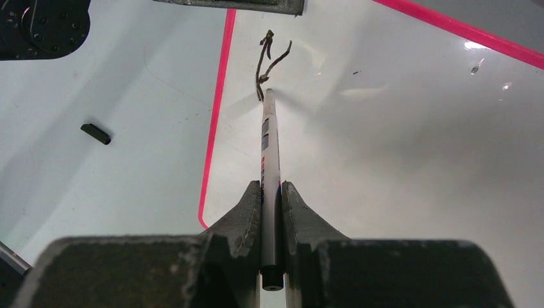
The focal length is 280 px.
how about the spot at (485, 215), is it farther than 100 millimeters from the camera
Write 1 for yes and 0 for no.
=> 1
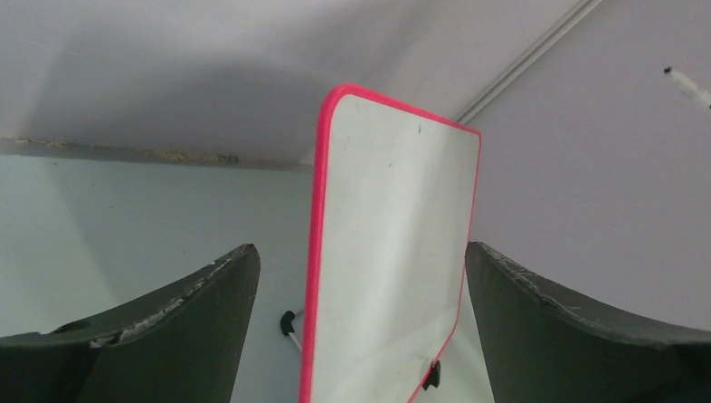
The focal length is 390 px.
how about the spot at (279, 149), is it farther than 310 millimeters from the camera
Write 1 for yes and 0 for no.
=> 1
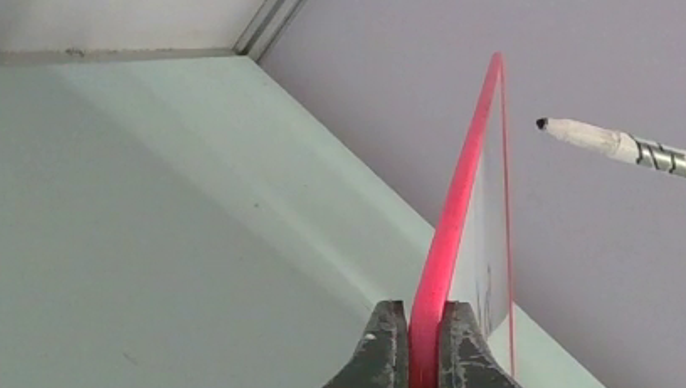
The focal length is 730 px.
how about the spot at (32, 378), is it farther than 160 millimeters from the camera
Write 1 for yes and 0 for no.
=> 1
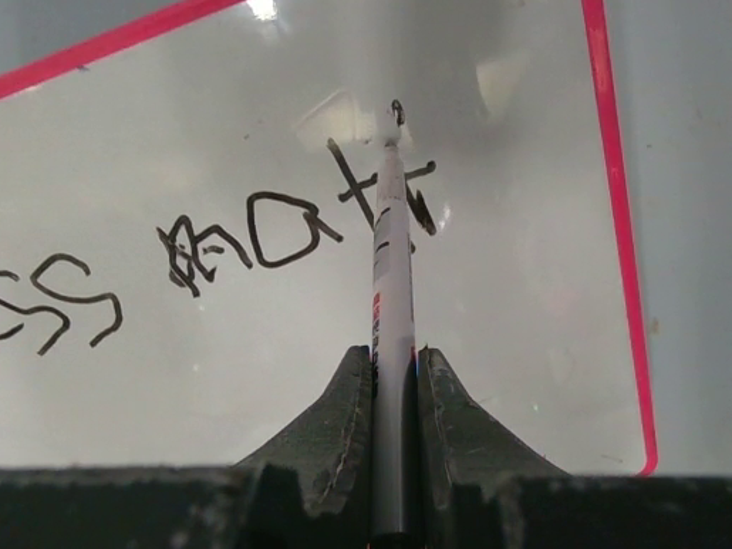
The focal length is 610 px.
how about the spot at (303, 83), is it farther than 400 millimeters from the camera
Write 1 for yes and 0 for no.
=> 0
